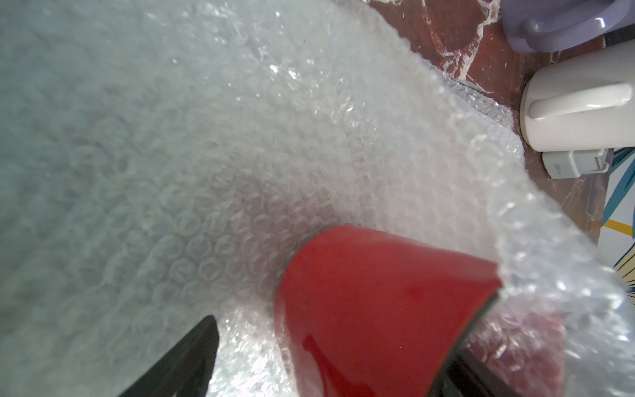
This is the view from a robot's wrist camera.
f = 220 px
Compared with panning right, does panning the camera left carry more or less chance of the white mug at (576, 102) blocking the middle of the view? less
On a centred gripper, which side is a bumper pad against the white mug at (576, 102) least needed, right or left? left
